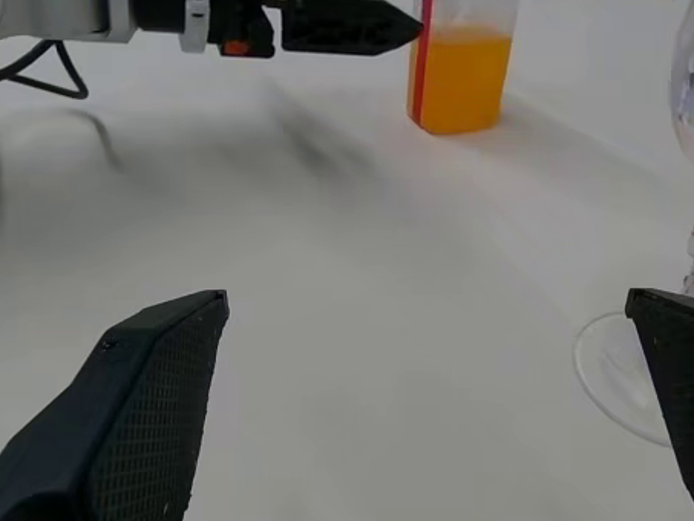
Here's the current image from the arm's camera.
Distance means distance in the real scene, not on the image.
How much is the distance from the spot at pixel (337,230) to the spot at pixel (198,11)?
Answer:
approx 12.3 cm
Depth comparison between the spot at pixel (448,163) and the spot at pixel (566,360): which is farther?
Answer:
I think the spot at pixel (448,163).
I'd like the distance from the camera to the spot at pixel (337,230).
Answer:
Close to 29.8 cm.
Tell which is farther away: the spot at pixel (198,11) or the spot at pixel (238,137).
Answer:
The spot at pixel (238,137) is farther.
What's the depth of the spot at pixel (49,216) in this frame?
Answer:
The spot at pixel (49,216) sits about 30.3 cm away.
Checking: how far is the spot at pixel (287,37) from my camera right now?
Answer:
I'd estimate 30.1 cm.
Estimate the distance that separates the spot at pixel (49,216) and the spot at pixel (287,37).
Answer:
Roughly 14.8 cm.
